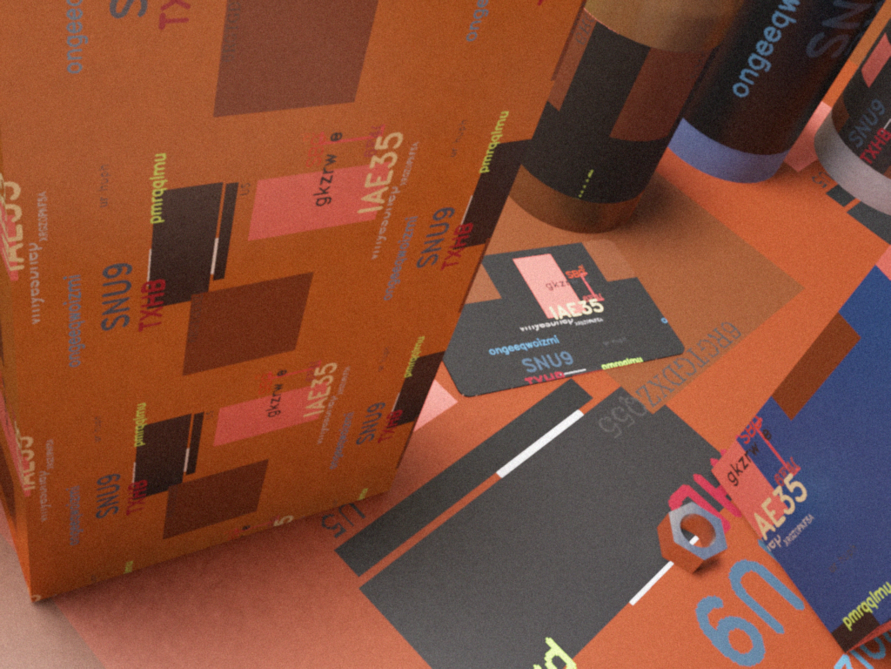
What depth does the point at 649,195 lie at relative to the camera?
0.40m

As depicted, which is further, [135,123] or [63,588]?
[63,588]

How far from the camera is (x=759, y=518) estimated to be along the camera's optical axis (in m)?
0.30

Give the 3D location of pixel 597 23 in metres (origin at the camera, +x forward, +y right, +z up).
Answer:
(0.321, 0.047, 0.095)

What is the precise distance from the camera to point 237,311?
0.632 feet

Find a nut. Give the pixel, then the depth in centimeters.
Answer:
(699, 527), 29.8 centimeters

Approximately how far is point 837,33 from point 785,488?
17.6cm

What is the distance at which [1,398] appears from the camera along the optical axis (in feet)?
0.67

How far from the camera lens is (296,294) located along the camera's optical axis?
19.7 centimetres

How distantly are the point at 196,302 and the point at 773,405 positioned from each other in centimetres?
17.3

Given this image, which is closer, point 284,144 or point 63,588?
point 284,144

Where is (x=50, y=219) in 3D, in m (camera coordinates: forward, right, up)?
(0.155, -0.058, 0.017)

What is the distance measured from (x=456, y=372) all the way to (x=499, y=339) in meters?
0.02

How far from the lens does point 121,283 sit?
0.17 meters

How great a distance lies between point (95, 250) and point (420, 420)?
0.15m

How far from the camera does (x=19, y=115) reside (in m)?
0.14

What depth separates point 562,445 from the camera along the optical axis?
309 mm

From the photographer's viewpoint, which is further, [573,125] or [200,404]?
[573,125]
